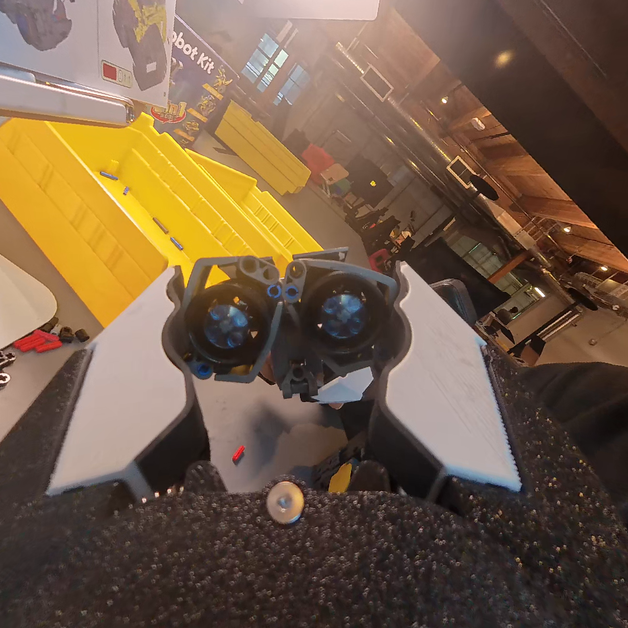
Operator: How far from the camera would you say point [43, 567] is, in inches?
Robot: About 1.9 in.
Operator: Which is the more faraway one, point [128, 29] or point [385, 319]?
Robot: Point [128, 29] is further away.
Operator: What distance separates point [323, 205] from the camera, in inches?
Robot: About 57.1 in.
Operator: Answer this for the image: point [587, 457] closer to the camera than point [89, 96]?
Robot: No.
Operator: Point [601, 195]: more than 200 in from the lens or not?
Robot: No.
